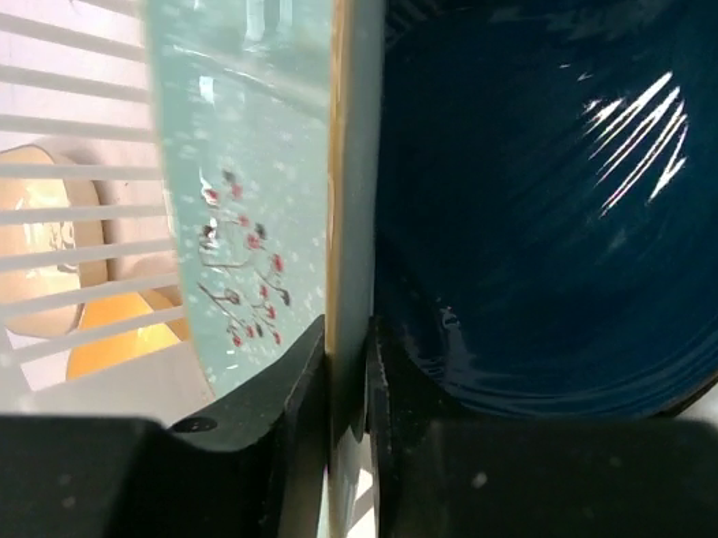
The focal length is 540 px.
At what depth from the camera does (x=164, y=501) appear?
1.57 inches

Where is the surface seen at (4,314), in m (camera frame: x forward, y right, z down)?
(0.246, -0.161, 0.021)

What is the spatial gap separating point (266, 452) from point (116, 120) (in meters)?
0.281

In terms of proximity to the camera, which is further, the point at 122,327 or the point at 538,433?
the point at 122,327

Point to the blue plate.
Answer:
[579,178]

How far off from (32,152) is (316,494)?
0.419 m

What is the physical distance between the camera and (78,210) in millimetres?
283

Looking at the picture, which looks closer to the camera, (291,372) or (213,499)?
(213,499)

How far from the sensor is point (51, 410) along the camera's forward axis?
0.235 metres

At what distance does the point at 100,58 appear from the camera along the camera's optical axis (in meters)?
0.279

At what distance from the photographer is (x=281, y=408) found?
83 millimetres

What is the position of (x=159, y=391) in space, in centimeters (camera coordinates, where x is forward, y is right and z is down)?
(26.7, -9.9, 6.0)

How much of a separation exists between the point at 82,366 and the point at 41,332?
0.389 ft

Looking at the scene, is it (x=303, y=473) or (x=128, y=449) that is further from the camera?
(x=303, y=473)

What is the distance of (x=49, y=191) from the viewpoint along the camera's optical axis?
0.392m

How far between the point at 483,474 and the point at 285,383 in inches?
2.61

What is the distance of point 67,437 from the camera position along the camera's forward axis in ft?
0.111

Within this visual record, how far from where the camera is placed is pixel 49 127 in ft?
0.877
